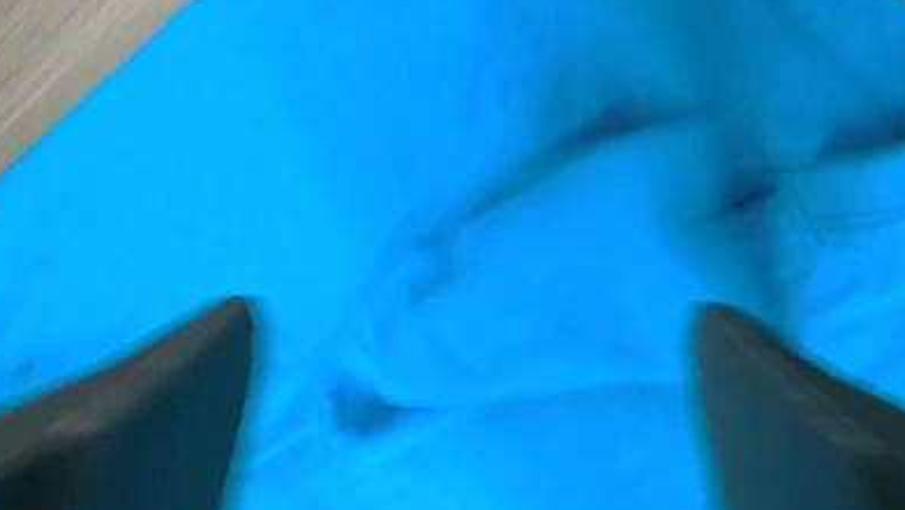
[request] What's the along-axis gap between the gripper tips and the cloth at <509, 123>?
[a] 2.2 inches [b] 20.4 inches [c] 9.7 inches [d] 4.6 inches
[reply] d
